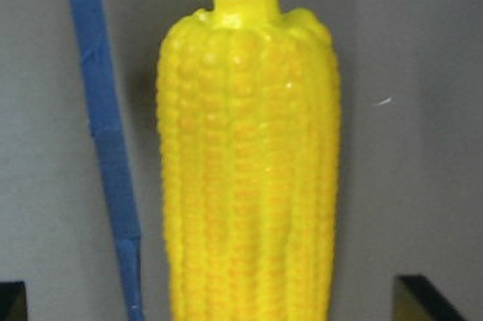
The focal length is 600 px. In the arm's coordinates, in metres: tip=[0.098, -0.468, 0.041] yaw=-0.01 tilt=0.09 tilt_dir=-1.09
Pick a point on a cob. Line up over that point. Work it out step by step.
Cob: pixel (249, 203)
Spot straight below the gripper: (203, 280)
Gap right in the image ≈ 0.012 m
Gap up in the image ≈ 0.024 m
Image right, in the arm's axes = (cos(yaw), sin(yaw)) = (cos(-0.01), sin(-0.01)) = (1.000, -0.010)
Image up, in the arm's axes = (-sin(yaw), cos(yaw)) = (0.010, 1.000)
Move = gap right × image right + gap up × image up = 0.012 × (1.000, -0.010) + 0.024 × (0.010, 1.000) = (0.012, 0.024) m
New position = tip + move = (0.098, -0.468) + (0.012, 0.024) = (0.110, -0.444) m
Distance to move = √(0.012² + 0.024²) = 0.027 m
Lined up to begin with (within 0.02 m)? 0.027 ≥ 0.02, so no
